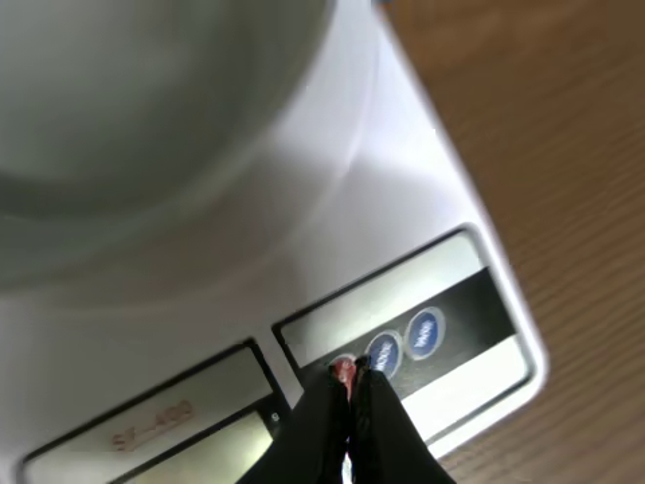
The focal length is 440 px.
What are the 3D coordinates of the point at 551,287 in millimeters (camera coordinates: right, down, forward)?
(86, 17, 157)

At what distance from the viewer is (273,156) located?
0.122 m

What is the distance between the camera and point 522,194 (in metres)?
0.159

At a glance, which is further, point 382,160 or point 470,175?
point 470,175

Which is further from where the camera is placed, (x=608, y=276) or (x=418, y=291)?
(x=608, y=276)

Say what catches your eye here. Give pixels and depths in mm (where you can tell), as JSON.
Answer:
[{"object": "small red button", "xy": [341, 369]}, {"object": "flat white scale", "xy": [442, 188], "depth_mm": 134}]

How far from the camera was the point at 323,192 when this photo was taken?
12.8 centimetres

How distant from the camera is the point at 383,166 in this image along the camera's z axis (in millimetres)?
132

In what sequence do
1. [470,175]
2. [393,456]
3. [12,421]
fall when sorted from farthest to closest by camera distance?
[470,175], [12,421], [393,456]

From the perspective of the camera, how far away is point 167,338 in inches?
4.84

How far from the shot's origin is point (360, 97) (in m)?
0.127

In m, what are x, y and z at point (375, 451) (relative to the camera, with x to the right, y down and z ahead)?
(0.008, 0.031, 0.065)

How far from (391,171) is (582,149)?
0.087m

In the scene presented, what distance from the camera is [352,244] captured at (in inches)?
5.11

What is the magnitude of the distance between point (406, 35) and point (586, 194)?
92 mm

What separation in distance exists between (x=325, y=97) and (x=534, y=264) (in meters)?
0.098

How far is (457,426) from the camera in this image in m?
0.135
